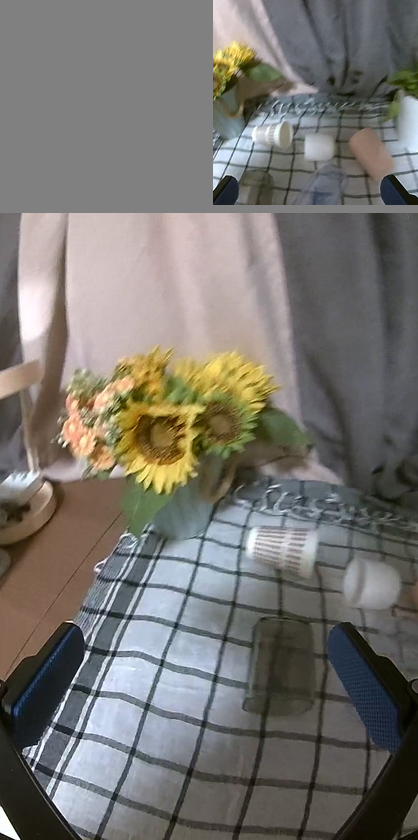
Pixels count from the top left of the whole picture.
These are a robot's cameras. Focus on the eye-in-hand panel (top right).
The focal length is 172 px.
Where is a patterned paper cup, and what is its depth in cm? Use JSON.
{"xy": [272, 134], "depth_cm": 44.1}
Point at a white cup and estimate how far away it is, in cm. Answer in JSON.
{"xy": [319, 146], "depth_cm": 39.0}
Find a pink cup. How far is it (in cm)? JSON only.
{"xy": [371, 154], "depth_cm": 35.1}
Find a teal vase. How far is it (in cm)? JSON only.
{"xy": [226, 113], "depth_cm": 44.7}
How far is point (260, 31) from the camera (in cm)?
46.9
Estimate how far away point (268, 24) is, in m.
0.466
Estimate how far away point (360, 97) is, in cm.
55.2
